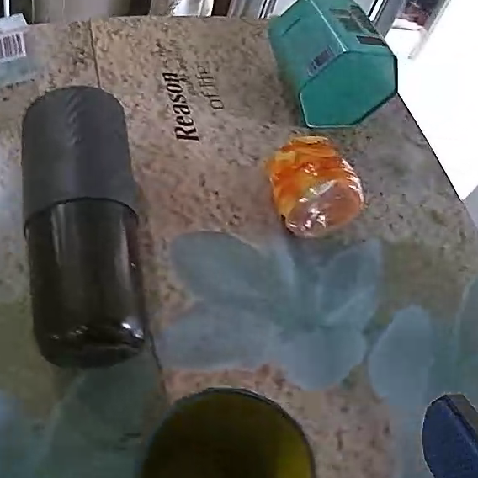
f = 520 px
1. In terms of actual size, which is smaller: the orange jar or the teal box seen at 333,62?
the orange jar
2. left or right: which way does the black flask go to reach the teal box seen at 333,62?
right
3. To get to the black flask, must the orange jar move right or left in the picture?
left
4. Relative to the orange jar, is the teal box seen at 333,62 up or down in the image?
up
